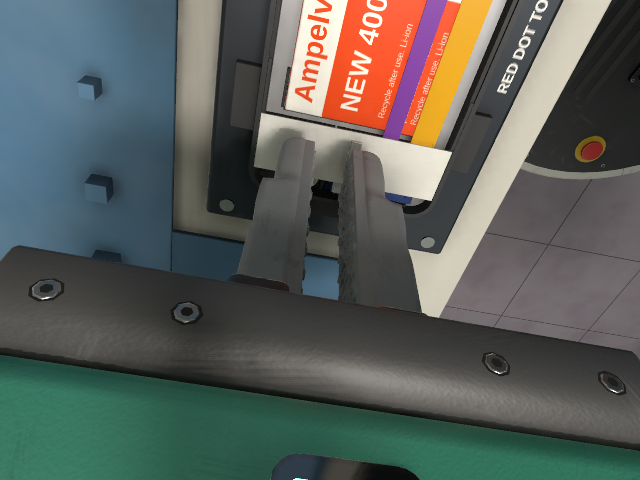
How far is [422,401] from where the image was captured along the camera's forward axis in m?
0.068

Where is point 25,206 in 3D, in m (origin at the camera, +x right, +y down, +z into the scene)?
(-0.134, -0.015, 0.213)

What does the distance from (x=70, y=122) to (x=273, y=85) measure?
0.086m

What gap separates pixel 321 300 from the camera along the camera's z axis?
0.080 metres

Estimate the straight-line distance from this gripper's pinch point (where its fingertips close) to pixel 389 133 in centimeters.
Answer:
2.8

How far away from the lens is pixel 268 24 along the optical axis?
14.7 centimetres

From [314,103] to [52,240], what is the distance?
14.8 cm

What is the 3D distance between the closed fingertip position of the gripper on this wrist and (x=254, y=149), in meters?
0.031

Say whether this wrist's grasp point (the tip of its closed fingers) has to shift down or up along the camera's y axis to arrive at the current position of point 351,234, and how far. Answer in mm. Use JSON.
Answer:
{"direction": "down", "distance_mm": 23}

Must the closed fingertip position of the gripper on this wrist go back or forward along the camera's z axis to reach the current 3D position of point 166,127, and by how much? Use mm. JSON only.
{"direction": "forward", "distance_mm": 25}

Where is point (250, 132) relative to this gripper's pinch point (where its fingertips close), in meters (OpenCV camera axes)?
(-0.029, -0.017, 0.017)

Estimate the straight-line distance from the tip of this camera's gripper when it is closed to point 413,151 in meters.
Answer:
0.035

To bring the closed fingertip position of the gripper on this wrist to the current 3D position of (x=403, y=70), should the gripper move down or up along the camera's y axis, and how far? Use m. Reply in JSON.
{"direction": "up", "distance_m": 0.032}

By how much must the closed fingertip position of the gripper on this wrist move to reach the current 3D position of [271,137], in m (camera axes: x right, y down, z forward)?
(-0.020, -0.013, 0.008)

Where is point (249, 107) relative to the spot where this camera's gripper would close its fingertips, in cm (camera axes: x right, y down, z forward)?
(-2.8, -2.3, 0.6)

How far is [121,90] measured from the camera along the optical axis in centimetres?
17.9

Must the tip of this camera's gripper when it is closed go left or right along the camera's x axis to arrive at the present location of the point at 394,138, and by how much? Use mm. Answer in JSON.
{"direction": "right", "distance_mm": 25}

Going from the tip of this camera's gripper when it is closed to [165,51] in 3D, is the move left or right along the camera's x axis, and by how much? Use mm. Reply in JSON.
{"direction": "left", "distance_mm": 58}

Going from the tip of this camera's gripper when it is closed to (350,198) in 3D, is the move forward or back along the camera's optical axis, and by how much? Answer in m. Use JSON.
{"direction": "back", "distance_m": 0.025}
